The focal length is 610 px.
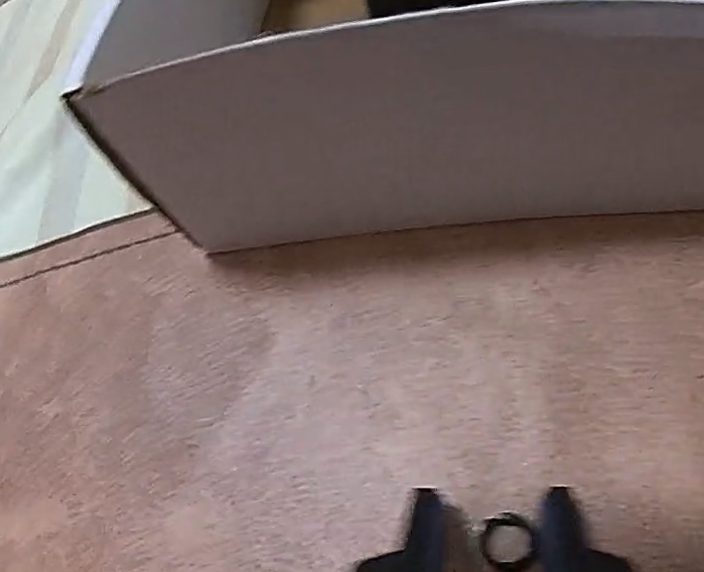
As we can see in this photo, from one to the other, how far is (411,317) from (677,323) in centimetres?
6.6

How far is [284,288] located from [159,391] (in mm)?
44

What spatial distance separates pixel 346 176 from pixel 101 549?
0.12 m

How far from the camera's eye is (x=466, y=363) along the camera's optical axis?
14.0cm

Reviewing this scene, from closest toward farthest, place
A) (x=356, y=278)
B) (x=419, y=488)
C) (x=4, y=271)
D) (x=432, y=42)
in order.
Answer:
(x=432, y=42) → (x=419, y=488) → (x=356, y=278) → (x=4, y=271)

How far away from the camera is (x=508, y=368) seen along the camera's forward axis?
137 millimetres

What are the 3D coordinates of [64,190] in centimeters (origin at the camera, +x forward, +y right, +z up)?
(20.4, -10.7, 3.6)

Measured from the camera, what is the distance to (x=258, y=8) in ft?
0.69

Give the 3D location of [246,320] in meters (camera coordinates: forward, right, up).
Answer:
(0.161, -0.028, -0.009)

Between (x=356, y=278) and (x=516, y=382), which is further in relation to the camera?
(x=356, y=278)

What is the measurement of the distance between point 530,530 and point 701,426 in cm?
4.6

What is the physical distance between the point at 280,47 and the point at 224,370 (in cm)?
8.5

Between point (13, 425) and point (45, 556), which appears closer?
point (45, 556)

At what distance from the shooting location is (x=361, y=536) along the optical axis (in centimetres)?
12.9

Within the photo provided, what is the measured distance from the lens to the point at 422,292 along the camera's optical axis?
151mm

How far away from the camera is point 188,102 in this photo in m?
0.12

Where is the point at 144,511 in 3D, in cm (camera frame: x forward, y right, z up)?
(14.5, -5.6, -5.6)

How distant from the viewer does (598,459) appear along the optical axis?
0.12 metres

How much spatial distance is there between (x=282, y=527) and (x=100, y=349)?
7.8 centimetres

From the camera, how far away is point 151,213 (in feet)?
0.62

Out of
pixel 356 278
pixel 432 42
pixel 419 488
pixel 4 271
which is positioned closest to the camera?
pixel 432 42

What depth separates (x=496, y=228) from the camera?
0.506ft

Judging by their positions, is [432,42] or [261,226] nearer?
[432,42]
